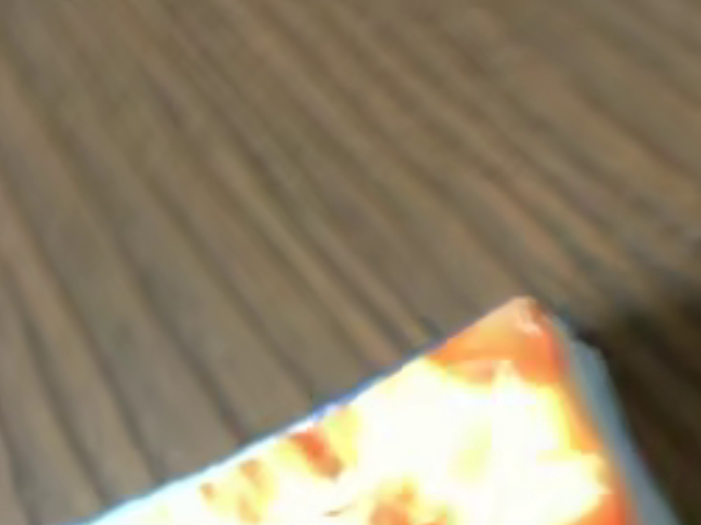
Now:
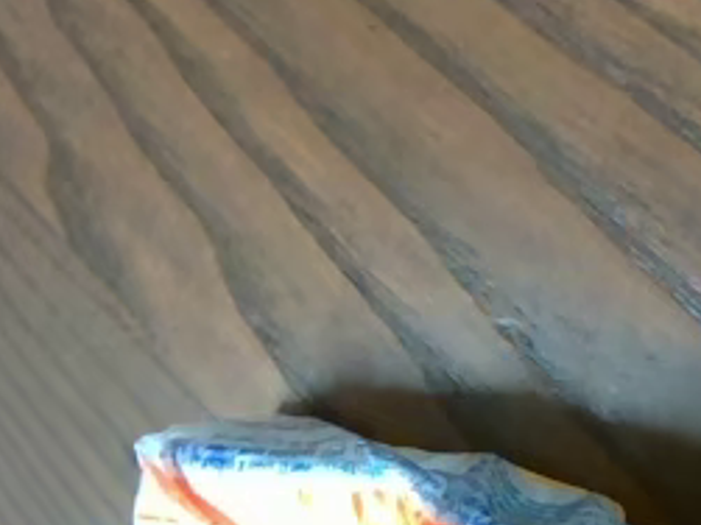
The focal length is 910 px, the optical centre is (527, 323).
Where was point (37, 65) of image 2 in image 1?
out of view
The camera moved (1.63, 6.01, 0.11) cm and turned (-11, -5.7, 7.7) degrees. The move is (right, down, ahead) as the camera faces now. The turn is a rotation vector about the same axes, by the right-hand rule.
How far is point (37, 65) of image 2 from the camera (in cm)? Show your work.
Match in image 1: out of view, so can't triangulate
Depth ≈ 15.2 cm
